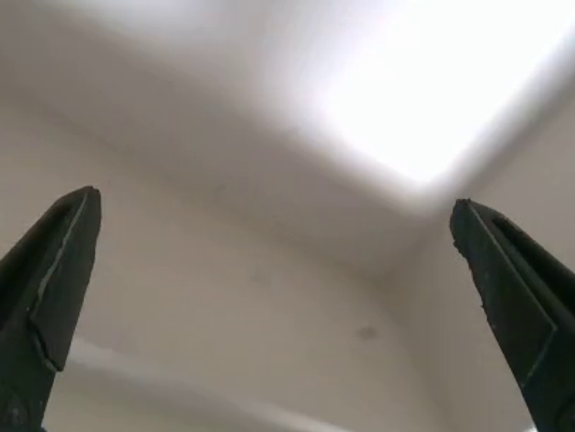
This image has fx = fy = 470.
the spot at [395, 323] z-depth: 11.2 inches
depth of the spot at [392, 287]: 12.0 inches
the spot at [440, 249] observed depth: 11.4 inches
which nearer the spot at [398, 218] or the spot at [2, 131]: The spot at [2, 131]
